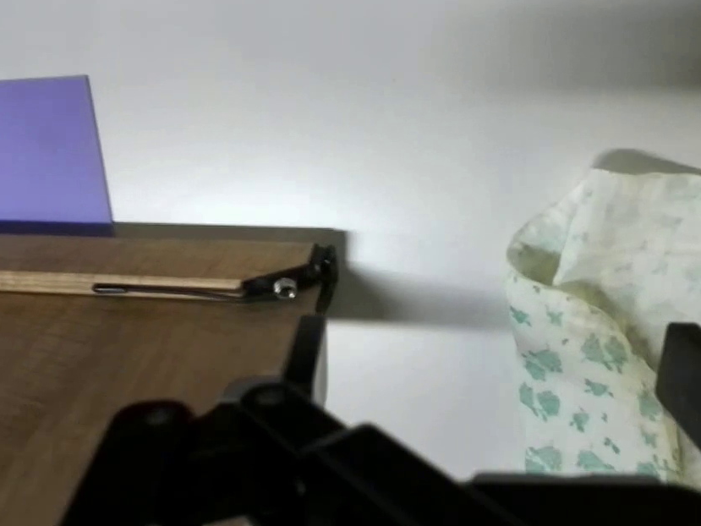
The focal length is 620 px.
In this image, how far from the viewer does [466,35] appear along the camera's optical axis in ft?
1.057

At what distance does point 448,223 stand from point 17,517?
0.797 ft

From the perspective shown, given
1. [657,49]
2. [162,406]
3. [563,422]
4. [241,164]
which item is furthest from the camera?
[241,164]

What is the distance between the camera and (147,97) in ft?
1.187

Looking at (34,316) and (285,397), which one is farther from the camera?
(34,316)

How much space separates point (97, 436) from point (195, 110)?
0.606ft

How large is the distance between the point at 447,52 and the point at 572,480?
0.273 m

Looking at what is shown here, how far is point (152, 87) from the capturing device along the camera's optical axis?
0.360 m

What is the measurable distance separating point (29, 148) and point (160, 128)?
3.39 inches

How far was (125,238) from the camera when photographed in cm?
36.9

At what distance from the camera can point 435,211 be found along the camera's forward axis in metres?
0.348

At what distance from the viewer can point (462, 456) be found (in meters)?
0.385

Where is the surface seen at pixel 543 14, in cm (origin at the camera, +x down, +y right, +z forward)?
(-12.6, 9.8, 31.3)

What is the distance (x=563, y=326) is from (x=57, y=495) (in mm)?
243

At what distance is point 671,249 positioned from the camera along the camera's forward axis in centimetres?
32.5

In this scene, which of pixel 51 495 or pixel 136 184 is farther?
pixel 136 184

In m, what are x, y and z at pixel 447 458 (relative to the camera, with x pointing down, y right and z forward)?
(0.124, 0.061, 0.387)

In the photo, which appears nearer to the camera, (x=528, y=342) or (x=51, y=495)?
(x=51, y=495)

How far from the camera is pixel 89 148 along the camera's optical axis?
0.377m

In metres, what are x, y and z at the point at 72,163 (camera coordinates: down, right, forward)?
(-0.060, -0.166, 0.382)

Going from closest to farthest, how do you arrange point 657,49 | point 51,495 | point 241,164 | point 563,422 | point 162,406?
point 162,406 < point 51,495 < point 657,49 < point 563,422 < point 241,164

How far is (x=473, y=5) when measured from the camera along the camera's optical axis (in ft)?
1.044

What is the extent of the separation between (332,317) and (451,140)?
12.6 cm
